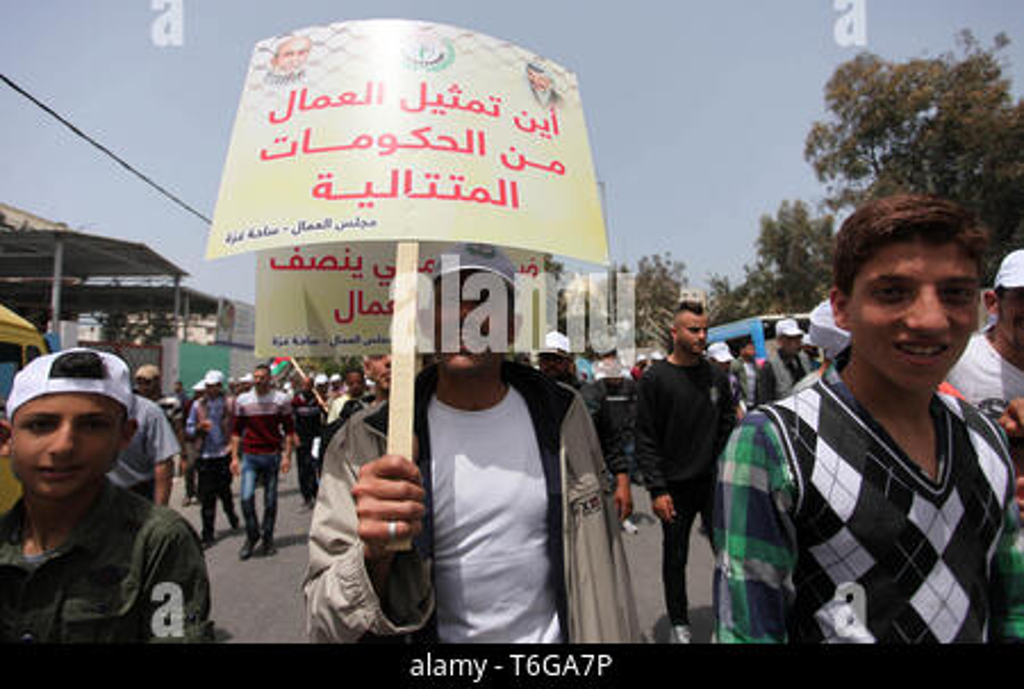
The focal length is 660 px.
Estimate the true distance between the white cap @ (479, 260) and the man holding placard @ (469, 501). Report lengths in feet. 1.7 feet
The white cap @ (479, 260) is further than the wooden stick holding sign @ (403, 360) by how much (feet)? 0.8 feet
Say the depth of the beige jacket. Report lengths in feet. 4.0 feet
